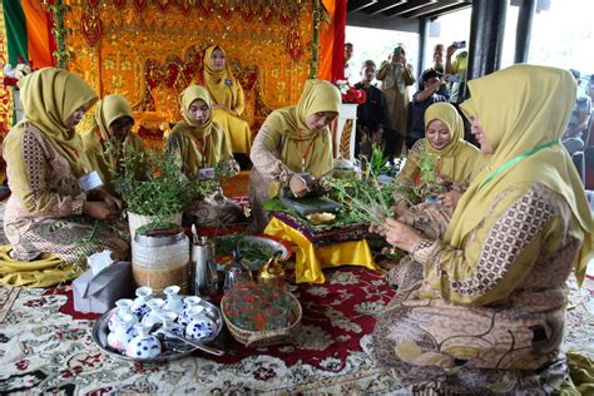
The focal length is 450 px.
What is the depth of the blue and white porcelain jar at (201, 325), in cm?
180.0
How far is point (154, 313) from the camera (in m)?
1.807
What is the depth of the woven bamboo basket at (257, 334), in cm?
184.9
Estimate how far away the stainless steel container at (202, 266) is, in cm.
225.4
